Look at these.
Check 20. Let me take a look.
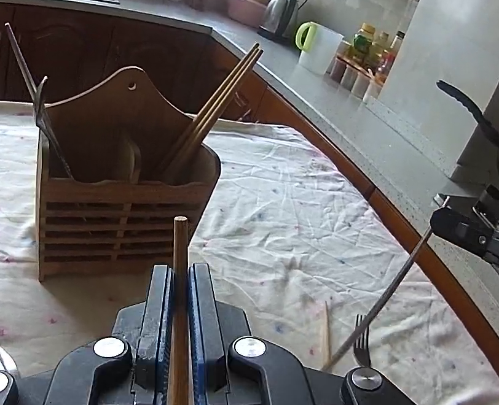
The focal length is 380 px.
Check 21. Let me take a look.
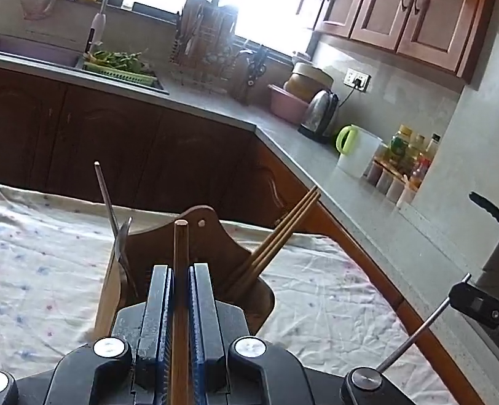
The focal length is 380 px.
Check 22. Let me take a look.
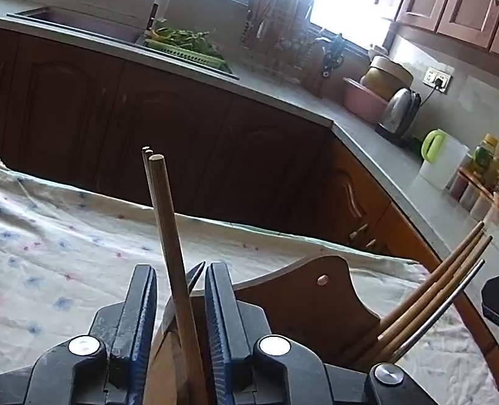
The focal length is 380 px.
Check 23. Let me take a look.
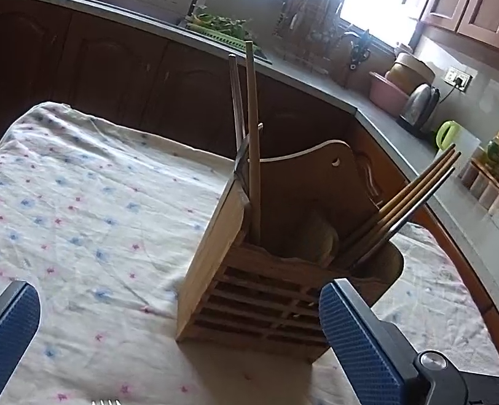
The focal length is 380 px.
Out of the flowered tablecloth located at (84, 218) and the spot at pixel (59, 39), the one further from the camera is the spot at pixel (59, 39).
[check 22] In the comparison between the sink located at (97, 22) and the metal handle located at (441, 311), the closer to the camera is the metal handle.
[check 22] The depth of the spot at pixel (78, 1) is 1.327 m.
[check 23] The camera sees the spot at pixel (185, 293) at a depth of 0.315 m.
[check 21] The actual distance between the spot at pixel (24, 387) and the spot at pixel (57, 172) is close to 1.381 m.
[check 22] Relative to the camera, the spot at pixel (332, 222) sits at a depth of 1.130 m.
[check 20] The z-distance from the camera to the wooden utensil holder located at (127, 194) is 0.283 m.
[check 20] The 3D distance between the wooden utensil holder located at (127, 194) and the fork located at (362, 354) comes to 0.304 m.
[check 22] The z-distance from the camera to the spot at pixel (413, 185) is 0.985 m.
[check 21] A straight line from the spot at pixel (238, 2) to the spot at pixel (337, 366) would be 1.902 m long.
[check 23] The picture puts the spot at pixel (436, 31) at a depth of 1.611 m.
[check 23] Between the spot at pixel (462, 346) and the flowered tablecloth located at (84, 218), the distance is 0.548 m.
